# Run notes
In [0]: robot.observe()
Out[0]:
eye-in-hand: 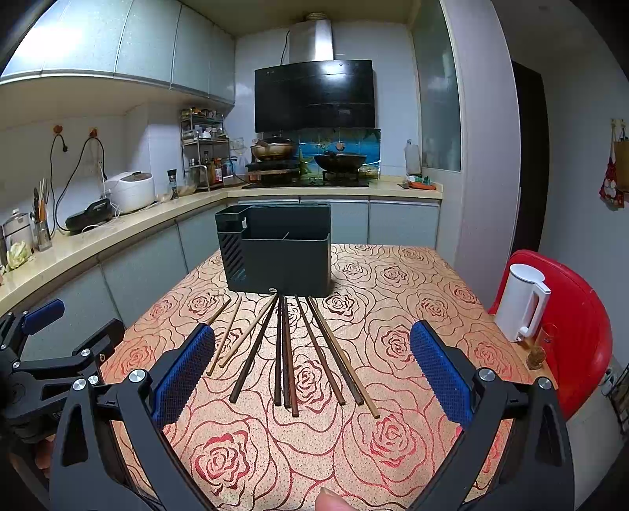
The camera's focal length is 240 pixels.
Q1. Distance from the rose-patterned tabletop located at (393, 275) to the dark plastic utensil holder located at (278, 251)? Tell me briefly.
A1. About 10.3 inches apart.

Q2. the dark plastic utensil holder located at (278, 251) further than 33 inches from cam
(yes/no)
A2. no

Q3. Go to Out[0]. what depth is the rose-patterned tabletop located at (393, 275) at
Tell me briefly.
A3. Somewhere near 20.4 inches.

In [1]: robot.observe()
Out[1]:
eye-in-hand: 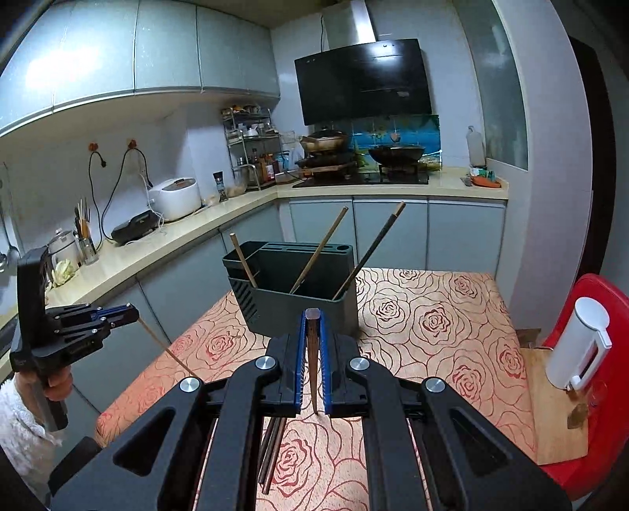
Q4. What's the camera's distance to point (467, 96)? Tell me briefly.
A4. 40.0 inches, roughly.

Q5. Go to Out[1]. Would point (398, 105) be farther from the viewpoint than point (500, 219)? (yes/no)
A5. yes

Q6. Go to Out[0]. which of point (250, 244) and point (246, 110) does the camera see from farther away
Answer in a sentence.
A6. Point (246, 110) is deeper.

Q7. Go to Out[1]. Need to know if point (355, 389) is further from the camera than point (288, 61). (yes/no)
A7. no

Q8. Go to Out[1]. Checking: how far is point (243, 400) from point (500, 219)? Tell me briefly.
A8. Straight line: 46.5 inches.

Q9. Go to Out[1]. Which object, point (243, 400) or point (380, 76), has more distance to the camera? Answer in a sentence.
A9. That's point (380, 76).

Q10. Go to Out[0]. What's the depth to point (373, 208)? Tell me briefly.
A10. 47.1 inches or so.

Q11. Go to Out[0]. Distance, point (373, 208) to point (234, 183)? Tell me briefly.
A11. ~37.5 inches

